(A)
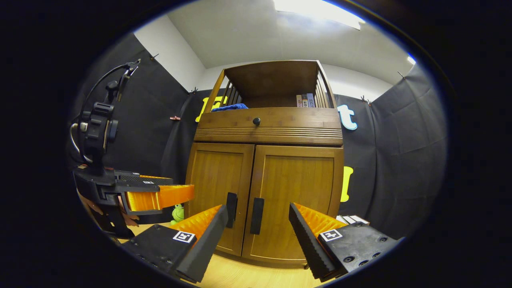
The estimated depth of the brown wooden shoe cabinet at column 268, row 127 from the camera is 0.428 m.
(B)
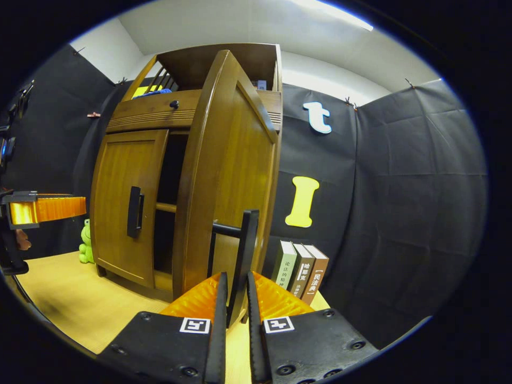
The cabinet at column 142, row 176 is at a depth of 0.381 m.
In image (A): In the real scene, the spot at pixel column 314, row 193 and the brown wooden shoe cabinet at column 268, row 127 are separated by 0.282 m, point to point.
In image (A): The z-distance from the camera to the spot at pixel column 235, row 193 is 0.394 m.
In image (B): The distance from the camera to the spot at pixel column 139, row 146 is 0.384 m.
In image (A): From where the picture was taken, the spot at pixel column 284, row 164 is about 0.375 m away.
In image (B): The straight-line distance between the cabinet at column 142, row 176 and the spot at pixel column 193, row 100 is 0.277 m.
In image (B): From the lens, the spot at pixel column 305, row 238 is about 1.001 m away.
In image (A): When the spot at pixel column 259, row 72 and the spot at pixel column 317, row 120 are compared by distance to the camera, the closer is the spot at pixel column 317, row 120.
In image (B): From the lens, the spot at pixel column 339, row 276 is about 0.887 m away.
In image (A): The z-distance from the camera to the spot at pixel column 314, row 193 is 0.324 m.
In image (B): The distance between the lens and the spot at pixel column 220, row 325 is 0.058 m.
